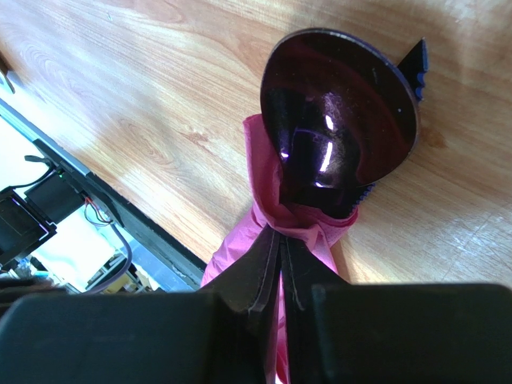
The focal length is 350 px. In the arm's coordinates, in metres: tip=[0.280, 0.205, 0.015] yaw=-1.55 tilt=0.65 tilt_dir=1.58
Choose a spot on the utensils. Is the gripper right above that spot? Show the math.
Utensils: pixel (335, 112)
Going straight down, the gripper lands at: (292, 218)
Error right in the image ≈ 0.022 m
Error up in the image ≈ 0.076 m
Image right, in the arm's axes = (cos(yaw), sin(yaw)) = (cos(-1.55), sin(-1.55)) = (0.021, -1.000)
Image up, in the arm's axes = (-sin(yaw), cos(yaw)) = (1.000, 0.021)
Move = error right * image right + error up * image up = 0.022 * (0.021, -1.000) + 0.076 * (1.000, 0.021) = (0.076, -0.020) m
Target = tip + move = (0.280, 0.205) + (0.076, -0.020) = (0.356, 0.185) m
Length of the move = sqrt(0.076^2 + (-0.020)^2) = 0.079 m
Lined up (within 0.02 m)? 0.079 >= 0.02, so no
